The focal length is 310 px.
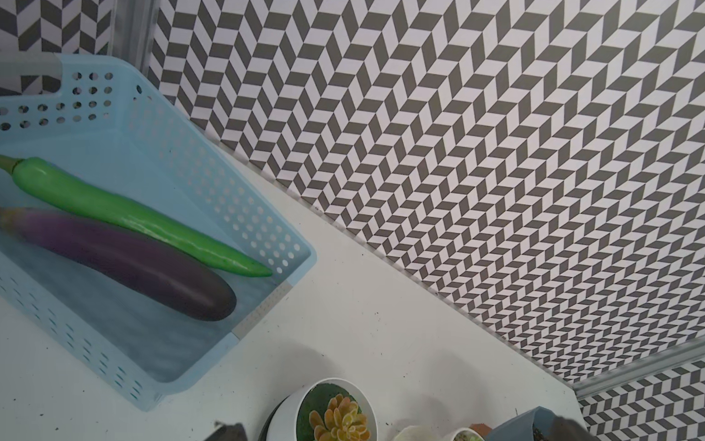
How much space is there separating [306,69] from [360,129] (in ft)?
0.356

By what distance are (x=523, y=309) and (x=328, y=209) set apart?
0.499 metres

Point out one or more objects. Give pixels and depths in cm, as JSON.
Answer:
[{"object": "green pepper", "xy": [137, 212], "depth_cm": 34.0}, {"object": "orange succulent", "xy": [340, 434], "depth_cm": 26.8}, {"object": "eggplant", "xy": [132, 265], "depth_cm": 29.7}]

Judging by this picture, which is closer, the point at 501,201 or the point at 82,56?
the point at 82,56

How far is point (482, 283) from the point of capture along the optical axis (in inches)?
25.53

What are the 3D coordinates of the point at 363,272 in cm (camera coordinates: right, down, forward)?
(2.3, 9.3, 56.0)

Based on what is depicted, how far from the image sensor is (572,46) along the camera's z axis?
41.1 cm

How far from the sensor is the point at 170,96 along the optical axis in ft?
1.658

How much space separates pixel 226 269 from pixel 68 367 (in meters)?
0.160

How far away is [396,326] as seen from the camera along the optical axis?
525mm

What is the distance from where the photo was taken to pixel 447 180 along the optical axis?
0.528m

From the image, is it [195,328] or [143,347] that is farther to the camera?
[195,328]

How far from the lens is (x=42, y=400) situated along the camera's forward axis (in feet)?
0.786

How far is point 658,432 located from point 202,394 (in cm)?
103.3

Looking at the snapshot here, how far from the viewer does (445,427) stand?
45.4cm

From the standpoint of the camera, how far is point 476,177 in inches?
20.50

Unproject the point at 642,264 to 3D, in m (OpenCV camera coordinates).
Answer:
(0.584, 0.081, 0.582)

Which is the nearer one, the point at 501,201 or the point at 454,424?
the point at 454,424
